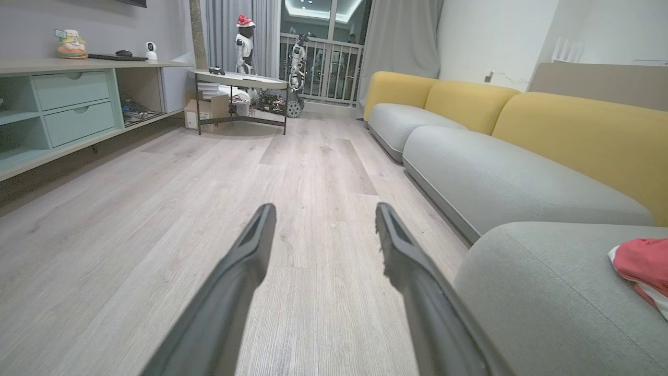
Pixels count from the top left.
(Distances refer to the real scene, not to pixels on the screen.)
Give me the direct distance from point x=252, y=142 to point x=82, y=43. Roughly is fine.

roughly 110 centimetres

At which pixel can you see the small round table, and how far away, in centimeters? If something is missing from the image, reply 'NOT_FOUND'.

x=240, y=80, 193 centimetres

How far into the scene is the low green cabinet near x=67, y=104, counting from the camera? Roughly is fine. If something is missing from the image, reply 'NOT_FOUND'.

roughly 104 centimetres

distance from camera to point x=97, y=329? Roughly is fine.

roughly 57 centimetres

